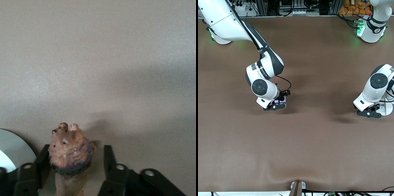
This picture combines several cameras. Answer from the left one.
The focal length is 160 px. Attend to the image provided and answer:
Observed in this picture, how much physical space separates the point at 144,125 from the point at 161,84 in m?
0.05

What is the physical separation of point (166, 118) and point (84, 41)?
12.1cm

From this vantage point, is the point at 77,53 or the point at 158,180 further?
the point at 77,53

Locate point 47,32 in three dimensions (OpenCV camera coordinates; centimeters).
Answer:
(-5.8, -7.4, 17.6)

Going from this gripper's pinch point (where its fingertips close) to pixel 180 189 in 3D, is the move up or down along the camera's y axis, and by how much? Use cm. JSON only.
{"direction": "down", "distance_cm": 3.6}

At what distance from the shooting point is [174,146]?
17.3 centimetres

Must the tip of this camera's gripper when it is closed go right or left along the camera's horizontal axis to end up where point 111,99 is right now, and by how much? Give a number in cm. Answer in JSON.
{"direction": "right", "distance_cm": 3.6}

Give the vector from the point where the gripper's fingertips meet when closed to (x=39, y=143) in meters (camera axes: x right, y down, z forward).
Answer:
(-0.051, -0.009, 0.027)

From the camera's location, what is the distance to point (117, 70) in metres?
0.17

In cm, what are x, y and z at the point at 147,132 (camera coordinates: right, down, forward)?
(5.4, 3.7, 17.5)

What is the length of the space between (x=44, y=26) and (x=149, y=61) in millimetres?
122

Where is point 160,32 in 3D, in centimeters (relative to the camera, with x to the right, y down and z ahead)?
(6.3, -6.6, 16.4)

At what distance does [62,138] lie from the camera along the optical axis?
11.4 centimetres

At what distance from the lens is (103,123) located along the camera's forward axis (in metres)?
0.18

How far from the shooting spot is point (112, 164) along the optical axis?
0.12 m

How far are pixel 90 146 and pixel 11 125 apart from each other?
11.9 centimetres

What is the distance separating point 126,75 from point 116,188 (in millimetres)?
113

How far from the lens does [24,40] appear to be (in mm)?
179

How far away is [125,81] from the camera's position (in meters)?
0.17

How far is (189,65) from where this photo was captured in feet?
0.54

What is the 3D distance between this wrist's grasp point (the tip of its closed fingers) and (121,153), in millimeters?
50

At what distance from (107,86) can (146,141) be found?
0.240 ft

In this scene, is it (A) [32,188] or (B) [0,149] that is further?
(B) [0,149]

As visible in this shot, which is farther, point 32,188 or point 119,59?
point 119,59

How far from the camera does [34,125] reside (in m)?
0.19
